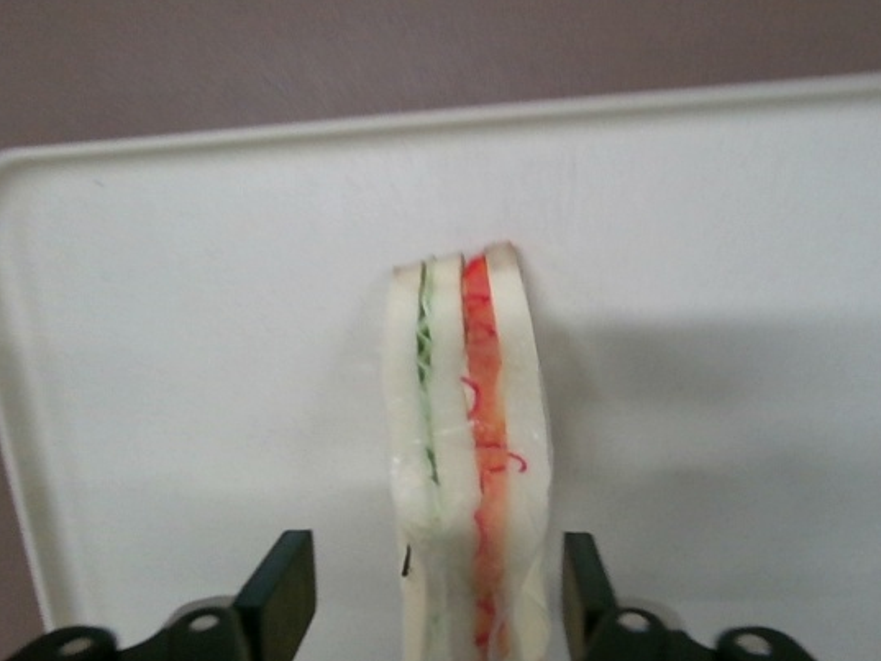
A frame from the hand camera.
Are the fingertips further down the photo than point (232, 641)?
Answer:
No
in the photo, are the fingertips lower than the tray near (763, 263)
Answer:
Yes
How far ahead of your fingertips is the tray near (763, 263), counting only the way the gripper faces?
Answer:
83 millimetres
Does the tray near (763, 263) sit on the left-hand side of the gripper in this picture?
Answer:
No
